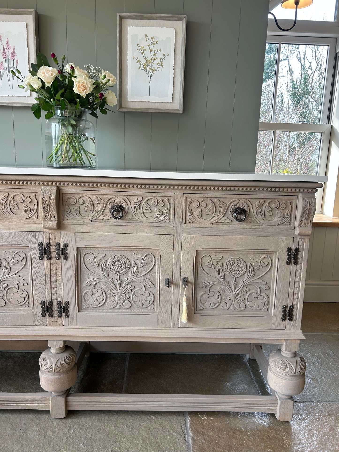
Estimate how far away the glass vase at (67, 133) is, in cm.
146.7
